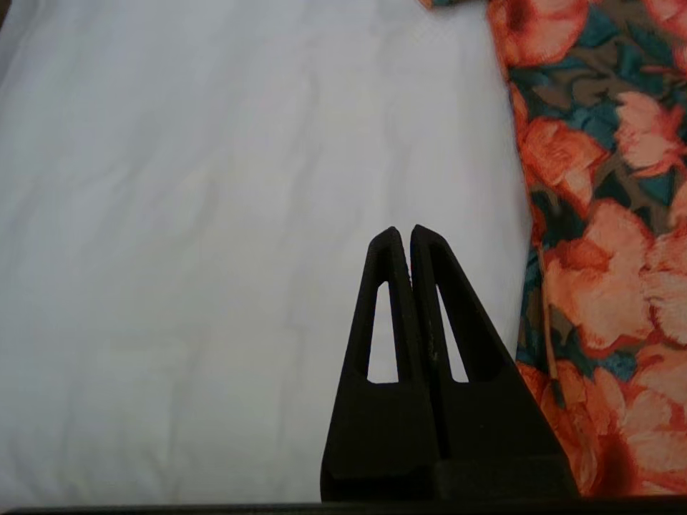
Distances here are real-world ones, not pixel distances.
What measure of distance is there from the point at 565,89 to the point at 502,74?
5.3cm

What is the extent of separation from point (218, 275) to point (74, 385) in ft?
0.373

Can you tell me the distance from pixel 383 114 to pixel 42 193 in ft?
0.869

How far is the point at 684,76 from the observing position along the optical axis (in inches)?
13.29

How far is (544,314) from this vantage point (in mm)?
263

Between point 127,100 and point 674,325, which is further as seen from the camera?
point 127,100

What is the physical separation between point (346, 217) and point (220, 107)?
143mm

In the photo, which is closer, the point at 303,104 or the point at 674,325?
the point at 674,325

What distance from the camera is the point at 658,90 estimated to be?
32.5cm

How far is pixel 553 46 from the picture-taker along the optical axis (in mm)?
345

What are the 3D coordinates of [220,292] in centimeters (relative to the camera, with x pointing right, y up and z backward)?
(-8.2, -2.3, -31.5)

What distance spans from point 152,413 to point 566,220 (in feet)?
0.937

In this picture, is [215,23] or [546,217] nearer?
[546,217]

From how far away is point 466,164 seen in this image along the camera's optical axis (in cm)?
32.7

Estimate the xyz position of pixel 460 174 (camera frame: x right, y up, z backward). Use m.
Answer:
(0.082, 0.058, -0.324)

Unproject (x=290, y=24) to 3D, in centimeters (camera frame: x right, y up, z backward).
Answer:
(-4.5, 20.0, -40.5)

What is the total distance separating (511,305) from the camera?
0.921 ft

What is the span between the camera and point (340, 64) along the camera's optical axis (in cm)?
38.1

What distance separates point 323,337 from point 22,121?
311 mm

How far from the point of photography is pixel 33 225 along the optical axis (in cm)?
35.1

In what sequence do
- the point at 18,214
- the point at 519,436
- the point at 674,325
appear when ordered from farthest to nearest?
1. the point at 18,214
2. the point at 674,325
3. the point at 519,436

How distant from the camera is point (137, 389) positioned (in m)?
0.299

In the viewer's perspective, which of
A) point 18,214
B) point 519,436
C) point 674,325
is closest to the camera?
point 519,436
